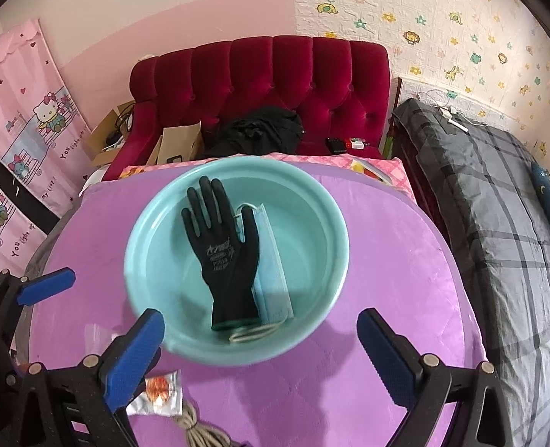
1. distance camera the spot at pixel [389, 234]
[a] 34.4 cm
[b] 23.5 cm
a
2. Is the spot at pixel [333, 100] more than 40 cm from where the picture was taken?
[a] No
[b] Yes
b
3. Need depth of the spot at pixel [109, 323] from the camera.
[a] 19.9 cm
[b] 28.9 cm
b
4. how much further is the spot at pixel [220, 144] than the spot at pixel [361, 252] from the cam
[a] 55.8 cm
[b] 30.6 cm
a
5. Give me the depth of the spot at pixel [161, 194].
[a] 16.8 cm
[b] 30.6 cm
b
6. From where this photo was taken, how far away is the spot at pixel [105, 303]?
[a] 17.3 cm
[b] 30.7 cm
b
